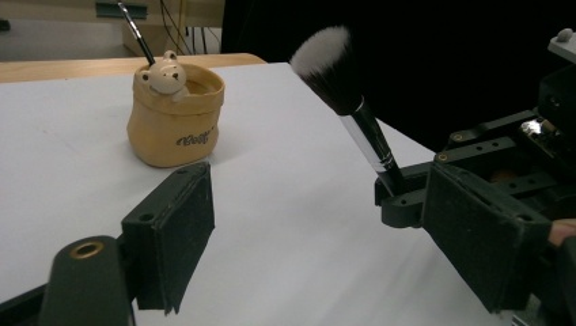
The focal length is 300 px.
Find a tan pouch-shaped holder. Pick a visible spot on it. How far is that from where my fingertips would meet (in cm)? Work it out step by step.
Where the fingertips would meet: pixel (313, 182), depth ≈ 11.4 cm
Tan pouch-shaped holder: pixel (173, 127), depth ≈ 25.4 cm
Forward = object depth − fingertip depth = 25.4 − 11.4 = 14.0 cm
Right of the fingertips ≈ -10.9 cm
Down from the fingertips ≈ -3.8 cm
Total distance = √(forward² + right² + down²) = √(14.0² + (-10.9)² + (-3.8)²) = 18.1 cm
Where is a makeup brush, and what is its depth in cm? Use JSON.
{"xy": [322, 61], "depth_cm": 10.8}
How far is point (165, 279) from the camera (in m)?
0.068
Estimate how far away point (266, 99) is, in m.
0.460
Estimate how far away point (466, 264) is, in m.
0.078
